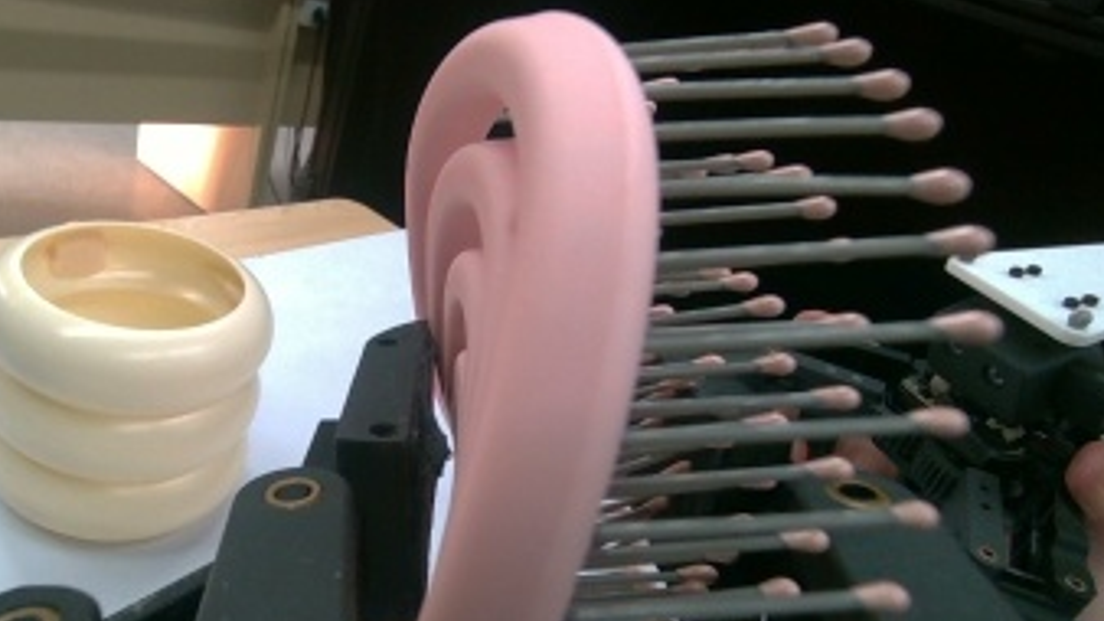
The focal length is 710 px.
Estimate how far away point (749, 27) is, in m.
1.085
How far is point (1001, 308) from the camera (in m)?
0.241
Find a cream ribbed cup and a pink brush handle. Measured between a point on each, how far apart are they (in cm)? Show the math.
Cream ribbed cup: pixel (155, 459), depth ≈ 26.0 cm
Pink brush handle: pixel (556, 354), depth ≈ 4.7 cm
Offset in the image plane ≈ 12.2 cm
Depth offset = 26.0 − 4.7 = 21.3 cm
Straight-line distance = √(offset in the image plane² + depth offset²) = √(12.2² + 21.3²) = 24.5 cm
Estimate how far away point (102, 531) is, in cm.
27.2
